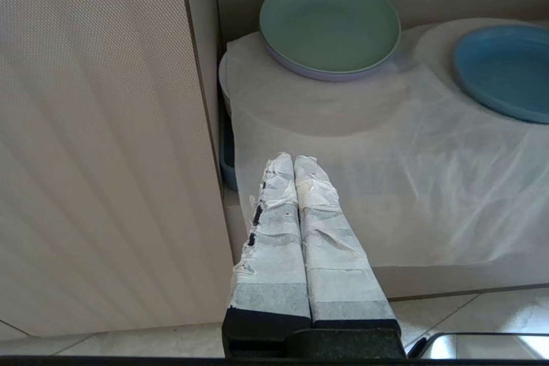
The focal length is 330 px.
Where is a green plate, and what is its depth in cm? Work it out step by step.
Pixel: (330, 32)
Edges: (265, 40), (399, 40)
Size in the image = 399 - 265 = 134 px
Real size ≈ 18.6 cm
Depth = focal length * real size / size in the image = 330 * 18.6 / 134 = 45.8 cm
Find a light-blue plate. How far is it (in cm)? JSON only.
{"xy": [523, 70], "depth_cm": 44.9}
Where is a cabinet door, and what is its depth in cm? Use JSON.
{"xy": [66, 152], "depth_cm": 27.4}
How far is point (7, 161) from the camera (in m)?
0.276
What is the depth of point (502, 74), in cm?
44.5
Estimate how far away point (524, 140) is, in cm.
37.7
